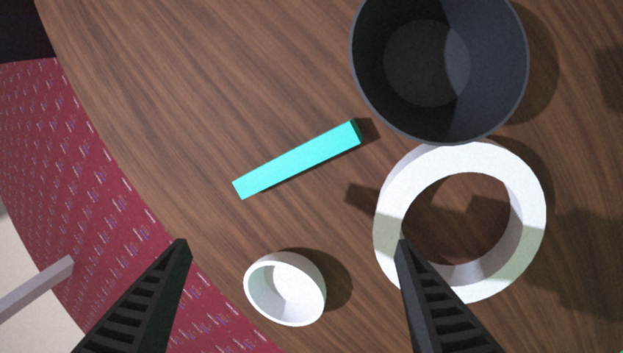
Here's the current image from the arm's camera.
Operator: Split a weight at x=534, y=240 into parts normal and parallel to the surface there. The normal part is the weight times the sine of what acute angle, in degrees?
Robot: 90
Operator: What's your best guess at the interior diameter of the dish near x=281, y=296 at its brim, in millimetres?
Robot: 57
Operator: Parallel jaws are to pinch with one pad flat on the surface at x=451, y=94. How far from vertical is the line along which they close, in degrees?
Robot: 1
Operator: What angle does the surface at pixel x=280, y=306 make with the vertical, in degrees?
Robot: 17
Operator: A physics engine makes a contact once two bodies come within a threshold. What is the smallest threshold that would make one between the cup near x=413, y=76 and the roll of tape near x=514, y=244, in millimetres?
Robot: 12
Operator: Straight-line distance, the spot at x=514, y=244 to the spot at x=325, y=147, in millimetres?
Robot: 131
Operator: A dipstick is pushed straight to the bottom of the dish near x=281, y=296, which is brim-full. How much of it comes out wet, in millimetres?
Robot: 20
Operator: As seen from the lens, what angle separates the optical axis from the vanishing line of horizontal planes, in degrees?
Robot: 65
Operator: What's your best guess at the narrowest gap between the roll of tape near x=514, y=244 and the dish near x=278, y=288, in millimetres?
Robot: 47
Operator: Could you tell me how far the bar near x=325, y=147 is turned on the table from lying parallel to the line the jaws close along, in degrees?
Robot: 29
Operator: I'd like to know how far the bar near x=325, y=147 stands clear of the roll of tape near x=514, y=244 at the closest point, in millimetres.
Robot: 26
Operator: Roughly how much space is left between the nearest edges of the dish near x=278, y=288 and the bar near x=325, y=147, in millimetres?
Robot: 45
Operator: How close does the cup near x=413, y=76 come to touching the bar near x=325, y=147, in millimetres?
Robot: 25
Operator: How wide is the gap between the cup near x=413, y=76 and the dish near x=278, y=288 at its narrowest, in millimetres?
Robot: 118
